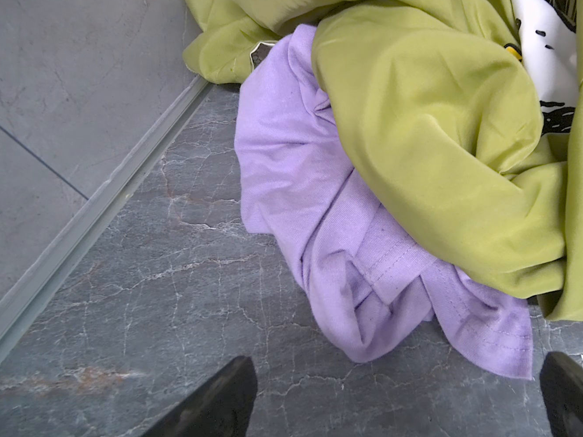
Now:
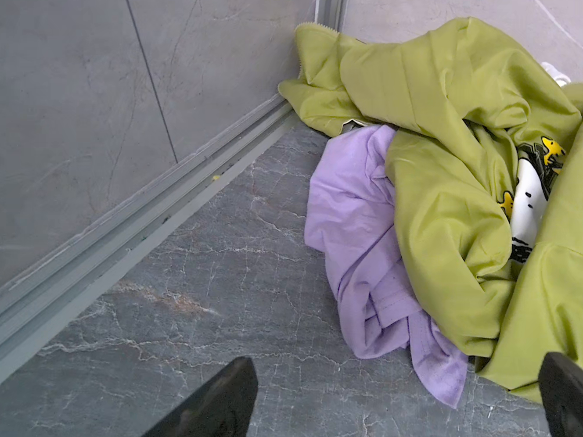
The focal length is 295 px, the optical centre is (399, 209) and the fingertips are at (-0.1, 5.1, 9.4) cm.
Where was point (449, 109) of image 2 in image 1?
out of view
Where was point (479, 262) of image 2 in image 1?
[498, 152]
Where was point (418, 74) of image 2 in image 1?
out of view
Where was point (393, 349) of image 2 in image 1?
[414, 329]
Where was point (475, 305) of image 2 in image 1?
[512, 218]
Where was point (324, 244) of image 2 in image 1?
[265, 220]
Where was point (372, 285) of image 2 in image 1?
[352, 251]
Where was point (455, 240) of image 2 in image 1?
[449, 133]
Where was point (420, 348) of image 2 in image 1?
[452, 312]
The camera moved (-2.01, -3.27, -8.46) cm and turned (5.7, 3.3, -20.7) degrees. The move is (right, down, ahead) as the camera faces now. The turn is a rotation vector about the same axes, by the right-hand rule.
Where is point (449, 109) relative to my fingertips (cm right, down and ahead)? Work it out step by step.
Match in image 1: out of view, so can't triangulate
Depth by eye ≈ 22.6 cm
Right of the camera ≈ 3.9 cm
Down from the camera ≈ -7.2 cm
From the fingertips = (right, down, depth) − fingertips = (3.9, -7.2, 22.6) − (-0.1, 5.1, 9.4) = (4.0, -12.3, 13.2) cm
Would closing now pinch that exact spot? no
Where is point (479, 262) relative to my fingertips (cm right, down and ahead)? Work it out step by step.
Match in image 1: (498, 152)
Lens distortion: small, but non-square pixels can throw off triangulation
Depth by eye ≈ 22.5 cm
Right of the camera ≈ 6.1 cm
Down from the camera ≈ 3.7 cm
From the fingertips = (right, down, depth) − fingertips = (6.1, 3.7, 22.5) − (-0.1, 5.1, 9.4) = (6.2, -1.4, 13.1) cm
Would closing now pinch that exact spot? no
